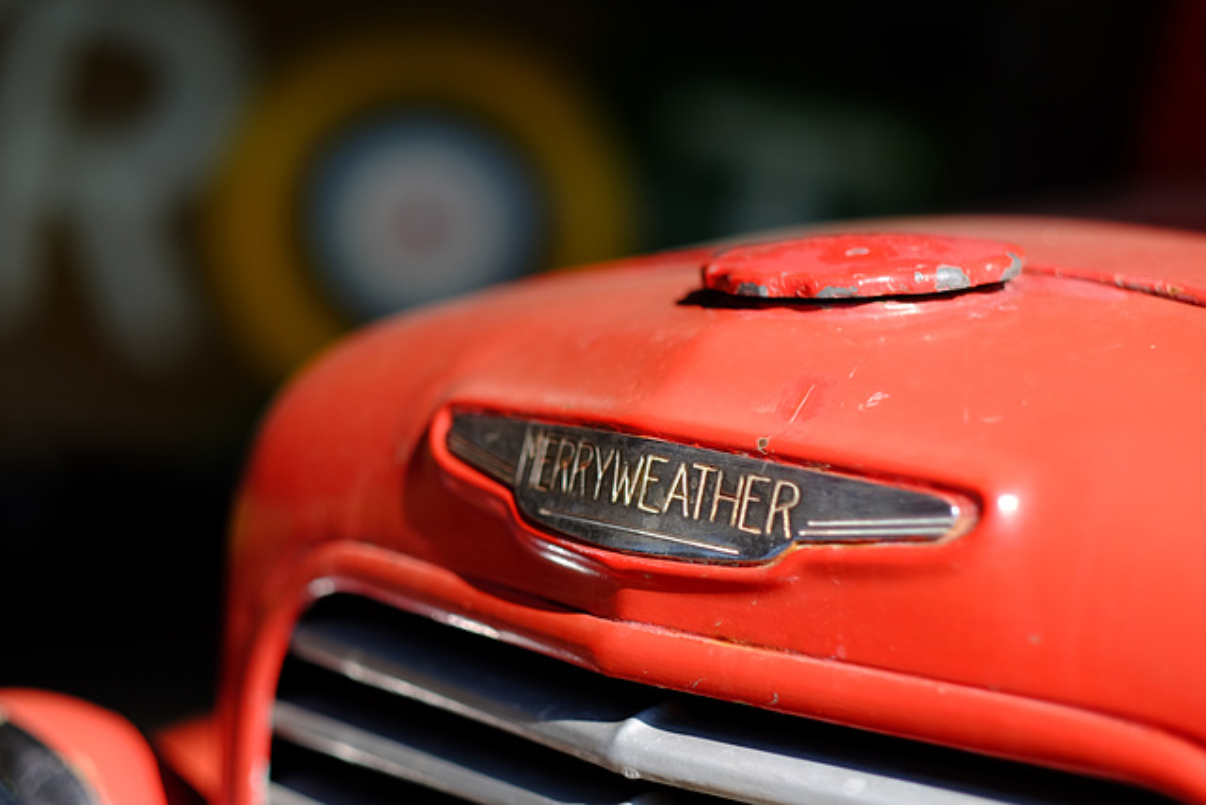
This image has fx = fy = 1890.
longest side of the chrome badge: 0.180 metres
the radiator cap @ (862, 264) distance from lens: 0.703 metres
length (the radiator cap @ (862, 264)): 0.120 metres
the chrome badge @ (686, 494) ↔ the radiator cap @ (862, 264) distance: 0.110 metres
